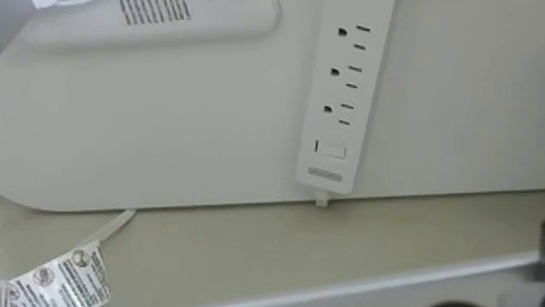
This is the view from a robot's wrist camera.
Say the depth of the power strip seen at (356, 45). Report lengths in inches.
19.5 in
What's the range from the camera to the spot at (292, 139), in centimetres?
58.5 cm
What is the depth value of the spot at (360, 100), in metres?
0.516 m
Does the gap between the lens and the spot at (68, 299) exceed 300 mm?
yes
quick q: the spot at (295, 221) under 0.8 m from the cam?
yes
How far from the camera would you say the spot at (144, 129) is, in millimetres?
619 mm
